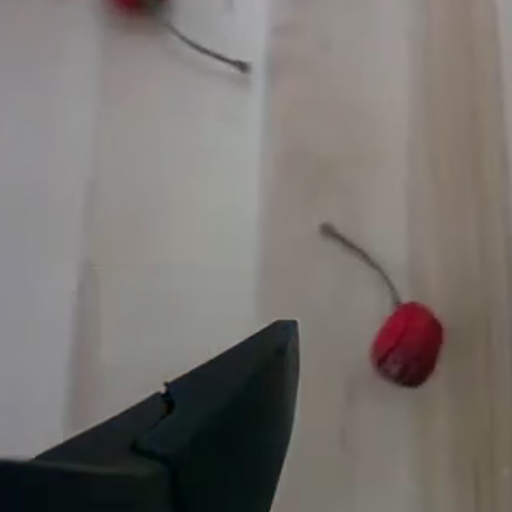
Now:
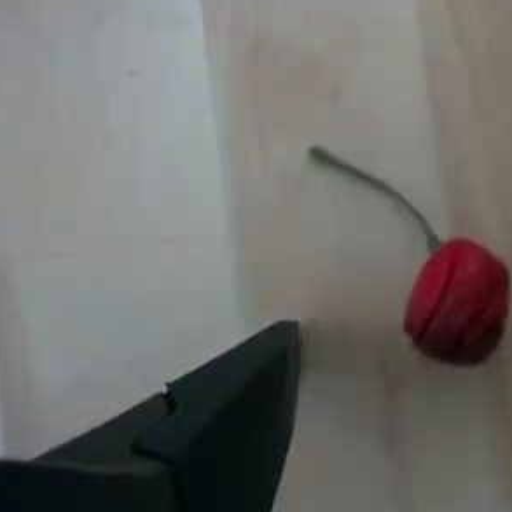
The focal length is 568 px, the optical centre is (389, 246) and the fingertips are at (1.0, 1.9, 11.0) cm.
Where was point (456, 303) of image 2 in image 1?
[407, 346]
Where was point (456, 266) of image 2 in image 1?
[410, 321]
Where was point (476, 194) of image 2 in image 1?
[429, 274]
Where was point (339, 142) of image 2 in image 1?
[342, 222]
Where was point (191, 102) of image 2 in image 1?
[244, 178]
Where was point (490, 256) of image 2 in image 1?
[433, 317]
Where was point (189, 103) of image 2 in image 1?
[242, 179]
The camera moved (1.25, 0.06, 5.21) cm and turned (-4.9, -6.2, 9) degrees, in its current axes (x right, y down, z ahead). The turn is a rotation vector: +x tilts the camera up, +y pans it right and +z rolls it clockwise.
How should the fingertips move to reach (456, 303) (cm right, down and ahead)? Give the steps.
Match in image 1: (407, 346)
Lens distortion: small
Without the rotation = (407, 346) rotated by (4.9, 6.2, -9) degrees = (480, 289)
Shift in x = 480 - 456 = 24 px
Pixels from centre = 480 - 389 = 91 px
Depth = (focal length * move right - pixels from centre * move ahead) / shift = (568 * 1.25 - 91 * 5.21) / 24 = (710 - 474.11) / 24 = 235.89 / 24 = 9.8 cm
Right of the camera = (x - centre x) * depth / focal length = (456 - 389) * 9.8 / 568 = 1.2 cm
Down from the camera = (y - centre y) * depth / focal length = (303 - 246) * 9.8 / 568 = 1.0 cm
From the fingertips = (right, down, depth) - fingertips = (1.2, 1.0, 9.8) - (1.0, 1.9, 11.0) = (0.2, -0.9, -1.2) cm
Is that point where the fingertips would close? maybe
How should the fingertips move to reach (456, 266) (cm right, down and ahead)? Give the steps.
Match in image 1: (410, 321)
Lens distortion: small
Without the rotation = (410, 321) rotated by (4.9, 6.2, -9) degrees = (479, 264)
Shift in x = 479 - 456 = 23 px
Pixels from centre = 479 - 389 = 90 px
Depth = (focal length * move right - pixels from centre * move ahead) / shift = (568 * 1.25 - 90 * 5.21) / 23 = (710 - 468.9) / 23 = 241.1 / 23 = 10.5 cm
Right of the camera = (x - centre x) * depth / focal length = (456 - 389) * 10.5 / 568 = 1.2 cm
Down from the camera = (y - centre y) * depth / focal length = (266 - 246) * 10.5 / 568 = 0.4 cm
From the fingertips = (right, down, depth) - fingertips = (1.2, 0.4, 10.5) - (1.0, 1.9, 11.0) = (0.2, -1.5, -0.5) cm
Is that point where the fingertips would close? maybe
